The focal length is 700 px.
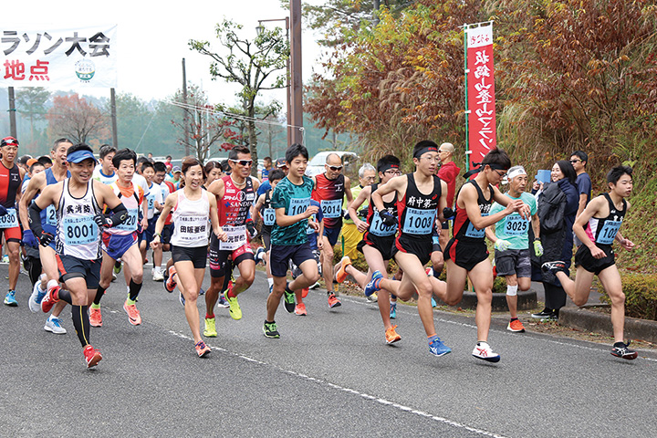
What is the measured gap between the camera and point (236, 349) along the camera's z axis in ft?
24.2

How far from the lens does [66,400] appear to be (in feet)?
18.0

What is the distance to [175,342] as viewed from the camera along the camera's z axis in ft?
25.1

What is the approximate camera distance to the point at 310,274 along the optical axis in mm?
7777

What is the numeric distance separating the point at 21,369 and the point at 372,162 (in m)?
16.9

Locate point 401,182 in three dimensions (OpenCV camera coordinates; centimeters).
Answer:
(73, -37, 702)

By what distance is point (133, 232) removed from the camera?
8852 millimetres

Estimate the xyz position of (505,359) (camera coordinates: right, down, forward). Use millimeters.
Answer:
(1743, 1392, 6930)

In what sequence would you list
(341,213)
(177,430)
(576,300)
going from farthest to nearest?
(341,213) → (576,300) → (177,430)

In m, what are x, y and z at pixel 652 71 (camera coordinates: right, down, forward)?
(6.22, -2.83, 13.47)

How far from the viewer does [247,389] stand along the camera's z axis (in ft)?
19.1

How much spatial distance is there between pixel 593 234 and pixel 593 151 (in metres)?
9.16

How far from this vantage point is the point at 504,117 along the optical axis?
17.0m

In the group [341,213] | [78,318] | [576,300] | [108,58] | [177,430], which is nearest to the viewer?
[177,430]

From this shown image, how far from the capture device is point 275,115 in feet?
89.8

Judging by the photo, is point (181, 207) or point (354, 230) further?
point (354, 230)

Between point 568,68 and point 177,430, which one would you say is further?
point 568,68

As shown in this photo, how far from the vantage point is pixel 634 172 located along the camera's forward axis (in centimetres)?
1496

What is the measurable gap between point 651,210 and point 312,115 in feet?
62.2

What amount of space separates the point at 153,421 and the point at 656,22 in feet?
45.4

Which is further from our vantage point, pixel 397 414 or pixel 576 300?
pixel 576 300

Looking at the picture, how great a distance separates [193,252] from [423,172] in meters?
2.50

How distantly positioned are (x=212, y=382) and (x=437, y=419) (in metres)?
2.03
